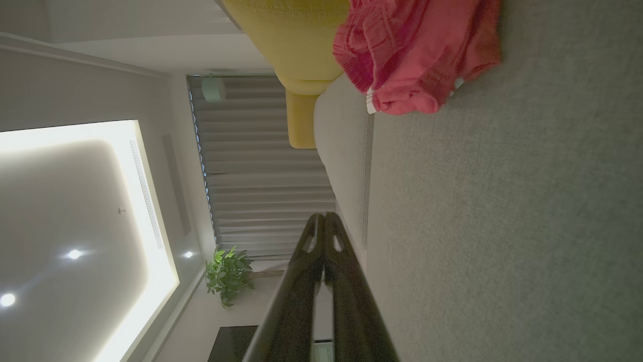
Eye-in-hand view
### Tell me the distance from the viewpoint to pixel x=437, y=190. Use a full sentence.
Pixel x=437, y=190 lies at roughly 0.20 meters from the camera.

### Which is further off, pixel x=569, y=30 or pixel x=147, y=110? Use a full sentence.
As for pixel x=569, y=30 and pixel x=147, y=110, the farther away is pixel x=147, y=110.

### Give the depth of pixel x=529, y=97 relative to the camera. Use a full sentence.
From where the picture was taken, pixel x=529, y=97 is about 0.12 meters away.

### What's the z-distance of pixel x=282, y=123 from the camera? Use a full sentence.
The range from the camera to pixel x=282, y=123 is 3.67 meters.

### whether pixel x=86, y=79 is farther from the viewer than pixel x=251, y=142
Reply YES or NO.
NO

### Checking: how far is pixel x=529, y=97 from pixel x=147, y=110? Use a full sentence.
The 3D distance between pixel x=529, y=97 and pixel x=147, y=110 comes to 3.81 meters.

